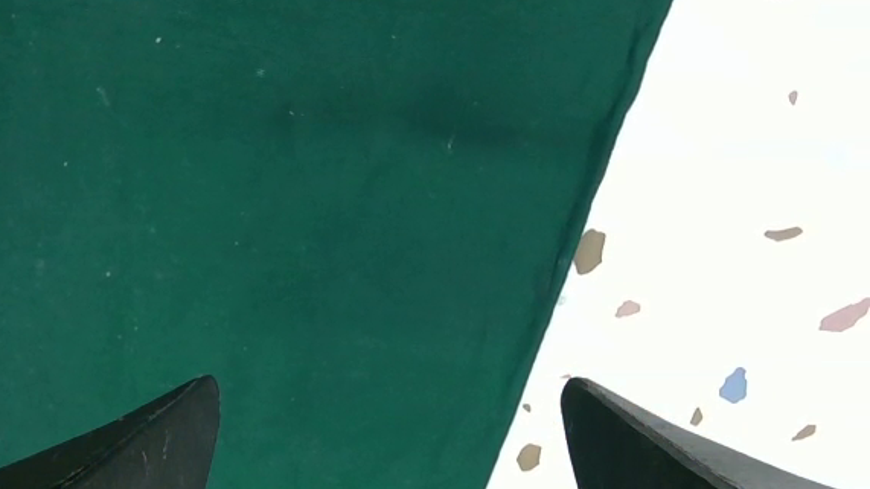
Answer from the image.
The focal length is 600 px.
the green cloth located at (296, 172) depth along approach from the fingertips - 11 cm
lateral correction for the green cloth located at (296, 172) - Left
